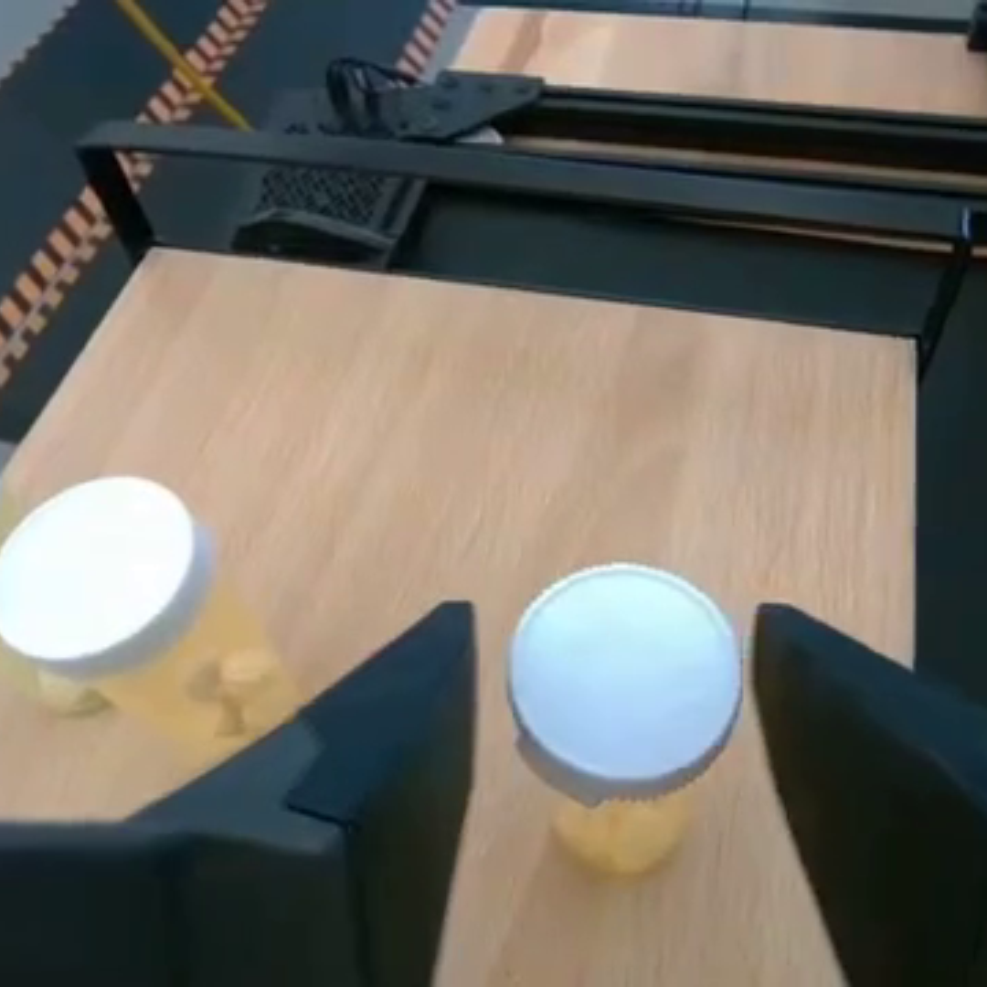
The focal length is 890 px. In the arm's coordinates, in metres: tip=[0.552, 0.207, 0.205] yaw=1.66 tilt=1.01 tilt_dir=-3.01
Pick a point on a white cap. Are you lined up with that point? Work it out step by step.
White cap: at (623, 642)
Where the gripper would land if lowered straight down: (612, 657)
Error right in the picture ~ 0.002 m
Error up in the picture ~ -0.002 m
Picture right, in the arm's axes = (cos(yaw), sin(yaw)) = (cos(1.66), sin(1.66)) = (-0.089, 0.996)
Picture up, in the arm's axes = (-sin(yaw), cos(yaw)) = (-0.996, -0.089)
Move = error right * picture right + error up * picture up = 0.002 * (-0.089, 0.996) + (-0.002) * (-0.996, -0.089) = (0.002, 0.002) m
Goal = tip + move = (0.552, 0.207) + (0.002, 0.002) = (0.554, 0.209) m
Length of the move = sqrt(0.002**2 + 0.002**2) = 0.003 m
Lined up (within 0.02 m)? 0.003 < 0.02, so yes
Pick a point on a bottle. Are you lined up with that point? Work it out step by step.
Bottle: at (113, 607)
Where the gripper would land if lowered straight down: (612, 657)
Error right in the picture ~ -0.060 m
Error up in the picture ~ 0.003 m
Picture right, in the arm's axes = (cos(yaw), sin(yaw)) = (cos(1.66), sin(1.66)) = (-0.089, 0.996)
Picture up, in the arm's axes = (-sin(yaw), cos(yaw)) = (-0.996, -0.089)
Move = error right * picture right + error up * picture up = -0.060 * (-0.089, 0.996) + 0.003 * (-0.996, -0.089) = (0.002, -0.060) m
Goal = tip + move = (0.552, 0.207) + (0.002, -0.060) = (0.554, 0.147) m
Length of the move = sqrt(0.002**2 + (-0.060)**2) = 0.060 m
Lined up (within 0.02 m)? 0.060 >= 0.02, so no
